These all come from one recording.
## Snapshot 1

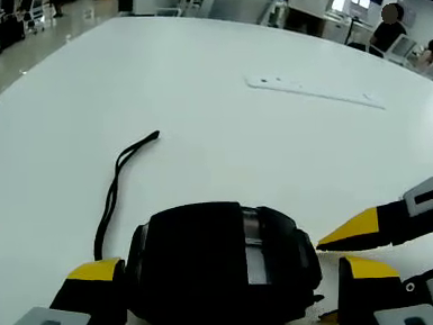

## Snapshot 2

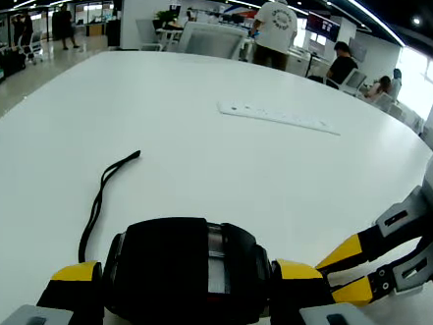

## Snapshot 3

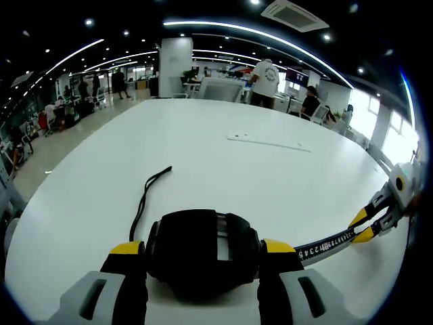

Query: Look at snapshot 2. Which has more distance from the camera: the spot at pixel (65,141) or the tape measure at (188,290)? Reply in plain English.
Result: Comparing how far the tape measure at (188,290) and the spot at pixel (65,141) are from the camera, the farther is the spot at pixel (65,141).
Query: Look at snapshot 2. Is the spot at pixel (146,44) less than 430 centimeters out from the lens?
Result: yes
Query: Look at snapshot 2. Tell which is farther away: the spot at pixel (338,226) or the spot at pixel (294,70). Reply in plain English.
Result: Comparing the spot at pixel (338,226) with the spot at pixel (294,70), the object at greater depth is the spot at pixel (294,70).
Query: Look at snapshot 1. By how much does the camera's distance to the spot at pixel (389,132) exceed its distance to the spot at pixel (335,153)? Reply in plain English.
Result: From the viewpoint, the spot at pixel (389,132) is farther than the spot at pixel (335,153) by approximately 6.0 centimeters.
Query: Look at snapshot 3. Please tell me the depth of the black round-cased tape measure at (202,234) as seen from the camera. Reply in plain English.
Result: The black round-cased tape measure at (202,234) appears at a camera distance of 7.1 centimeters.
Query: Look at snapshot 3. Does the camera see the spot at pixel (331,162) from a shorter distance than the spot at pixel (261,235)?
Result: no
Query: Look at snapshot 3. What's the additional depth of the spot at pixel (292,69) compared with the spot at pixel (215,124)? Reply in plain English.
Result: Relative to the camera, the spot at pixel (292,69) is deeper than the spot at pixel (215,124) by 193.2 centimeters.
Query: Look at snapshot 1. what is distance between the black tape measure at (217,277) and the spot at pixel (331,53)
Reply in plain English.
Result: The spot at pixel (331,53) lies at a distance from the black tape measure at (217,277) of about 79.2 centimeters.
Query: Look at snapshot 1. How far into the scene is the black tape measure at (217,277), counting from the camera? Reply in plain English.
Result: The distance from the camera to the black tape measure at (217,277) is 6.7 centimeters.
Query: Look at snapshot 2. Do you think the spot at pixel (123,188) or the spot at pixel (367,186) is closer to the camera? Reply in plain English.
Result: The nearer to the camera, of the spot at pixel (123,188) and the spot at pixel (367,186), is the spot at pixel (123,188).
